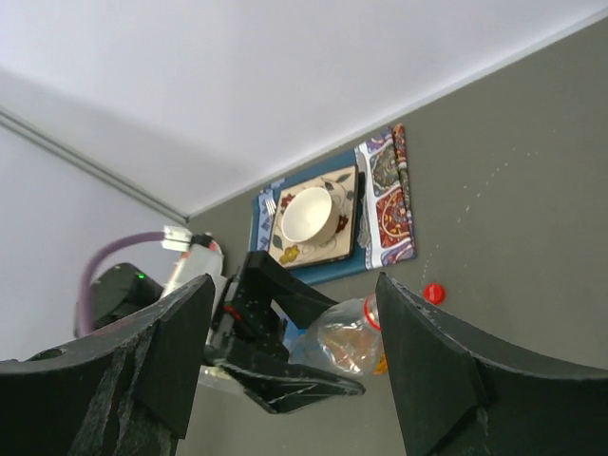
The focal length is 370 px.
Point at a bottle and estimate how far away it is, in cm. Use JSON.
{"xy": [347, 334], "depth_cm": 28.3}
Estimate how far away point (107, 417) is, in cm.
6.7
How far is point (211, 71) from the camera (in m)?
0.752
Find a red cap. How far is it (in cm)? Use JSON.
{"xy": [434, 294], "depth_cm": 54.0}
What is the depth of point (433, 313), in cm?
10.3
